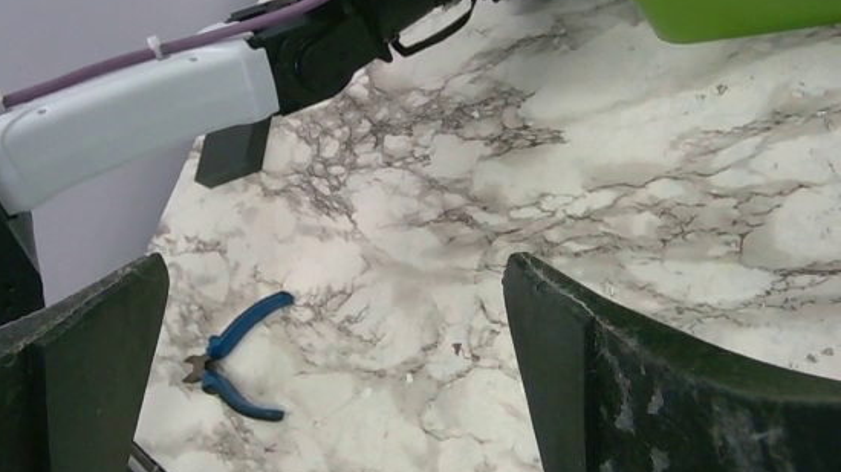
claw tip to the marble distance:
311mm.
